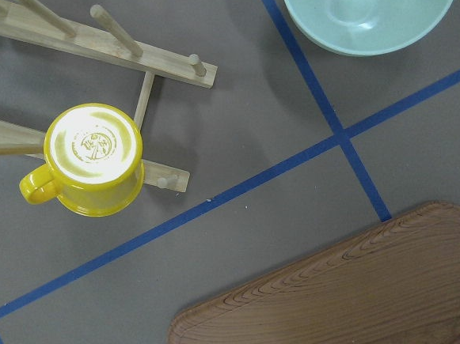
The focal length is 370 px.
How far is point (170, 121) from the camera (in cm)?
35.7
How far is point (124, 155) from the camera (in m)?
0.259
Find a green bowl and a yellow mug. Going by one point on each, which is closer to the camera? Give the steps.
Green bowl: at (356, 9), depth ≈ 32.7 cm
Yellow mug: at (92, 170), depth ≈ 25.0 cm
Compare the depths: 25.0 < 32.7
Closer: yellow mug
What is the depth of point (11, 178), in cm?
37.5
